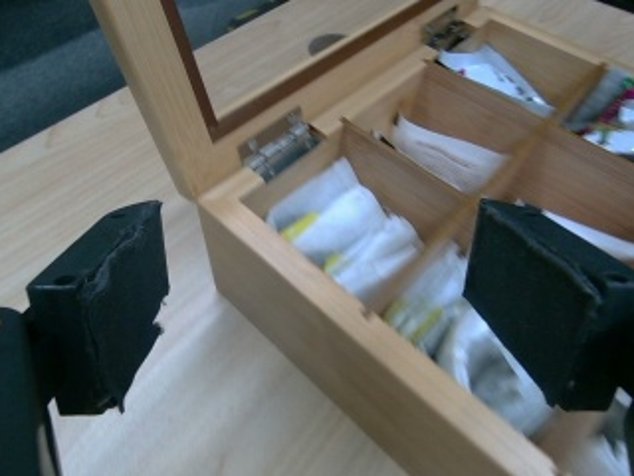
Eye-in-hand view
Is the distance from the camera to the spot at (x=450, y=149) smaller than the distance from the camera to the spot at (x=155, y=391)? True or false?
False
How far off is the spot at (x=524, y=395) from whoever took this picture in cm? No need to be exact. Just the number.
15
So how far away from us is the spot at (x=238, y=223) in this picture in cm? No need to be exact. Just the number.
17
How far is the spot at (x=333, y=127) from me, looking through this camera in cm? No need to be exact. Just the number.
20
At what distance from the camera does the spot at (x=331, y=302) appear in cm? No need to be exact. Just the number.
15
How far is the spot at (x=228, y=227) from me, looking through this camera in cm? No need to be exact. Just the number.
16
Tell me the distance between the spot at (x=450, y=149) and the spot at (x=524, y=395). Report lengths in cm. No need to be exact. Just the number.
13
